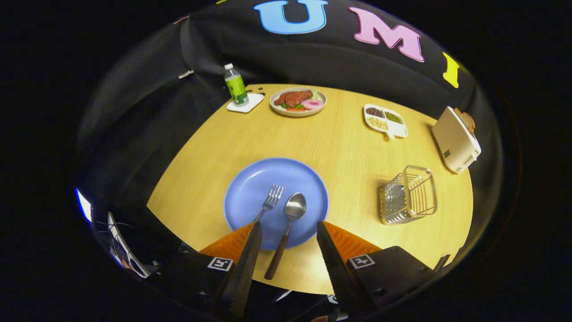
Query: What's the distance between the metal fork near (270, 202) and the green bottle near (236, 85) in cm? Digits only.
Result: 48.9
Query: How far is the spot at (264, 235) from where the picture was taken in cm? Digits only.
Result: 23.4
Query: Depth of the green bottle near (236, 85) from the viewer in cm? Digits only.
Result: 44.4
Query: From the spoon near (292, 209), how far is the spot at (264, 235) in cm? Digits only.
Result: 7.8
